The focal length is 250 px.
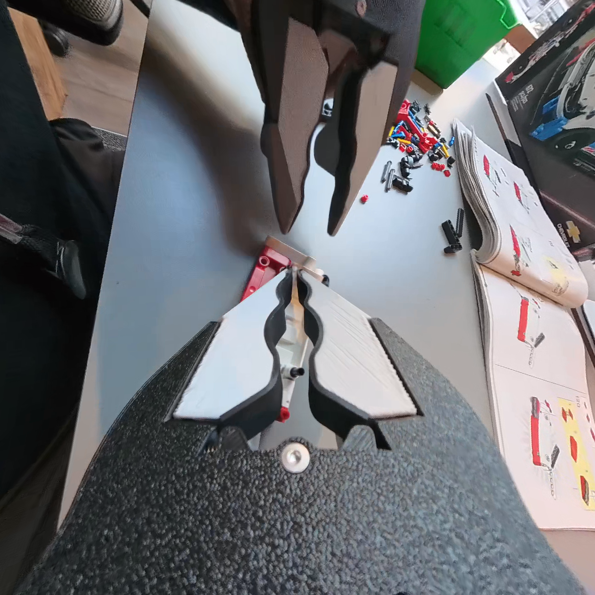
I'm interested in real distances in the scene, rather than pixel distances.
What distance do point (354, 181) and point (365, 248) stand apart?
7.6cm

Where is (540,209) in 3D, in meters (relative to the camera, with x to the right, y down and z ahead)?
(0.402, -0.145, 0.413)

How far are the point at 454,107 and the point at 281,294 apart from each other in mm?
528

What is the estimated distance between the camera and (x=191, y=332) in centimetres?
14.8

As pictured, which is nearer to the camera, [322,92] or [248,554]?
[248,554]

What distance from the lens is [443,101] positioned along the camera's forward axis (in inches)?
16.28

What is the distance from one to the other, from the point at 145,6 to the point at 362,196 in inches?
53.44

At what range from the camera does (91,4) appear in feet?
0.630

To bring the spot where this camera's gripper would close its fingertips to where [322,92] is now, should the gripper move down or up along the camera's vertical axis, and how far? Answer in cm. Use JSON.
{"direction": "up", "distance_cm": 9.6}

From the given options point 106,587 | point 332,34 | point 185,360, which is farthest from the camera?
point 332,34

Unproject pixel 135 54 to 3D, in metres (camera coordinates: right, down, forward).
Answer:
(-0.647, -0.975, 1.000)

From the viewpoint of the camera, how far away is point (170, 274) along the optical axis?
15.3cm

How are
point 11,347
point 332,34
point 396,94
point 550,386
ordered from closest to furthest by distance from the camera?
point 11,347
point 332,34
point 396,94
point 550,386

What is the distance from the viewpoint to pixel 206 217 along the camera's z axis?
0.571ft

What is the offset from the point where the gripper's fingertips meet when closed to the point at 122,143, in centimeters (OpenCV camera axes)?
(-61.1, -52.4, 72.0)

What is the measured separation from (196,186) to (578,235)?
59.0 centimetres

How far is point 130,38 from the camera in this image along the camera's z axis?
1.009 m

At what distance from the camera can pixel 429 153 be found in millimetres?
336

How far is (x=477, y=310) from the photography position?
0.907 ft

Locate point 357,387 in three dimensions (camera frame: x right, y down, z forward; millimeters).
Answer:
(17, 26, 71)

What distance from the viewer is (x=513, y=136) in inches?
20.09

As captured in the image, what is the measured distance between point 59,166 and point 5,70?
4.4cm

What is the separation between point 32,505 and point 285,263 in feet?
0.666

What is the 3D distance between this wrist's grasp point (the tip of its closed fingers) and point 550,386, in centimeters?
33.8

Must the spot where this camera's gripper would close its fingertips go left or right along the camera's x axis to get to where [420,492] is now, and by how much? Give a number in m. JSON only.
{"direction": "right", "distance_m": 0.023}

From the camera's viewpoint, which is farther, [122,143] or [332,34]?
[122,143]

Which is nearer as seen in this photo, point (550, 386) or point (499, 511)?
point (499, 511)
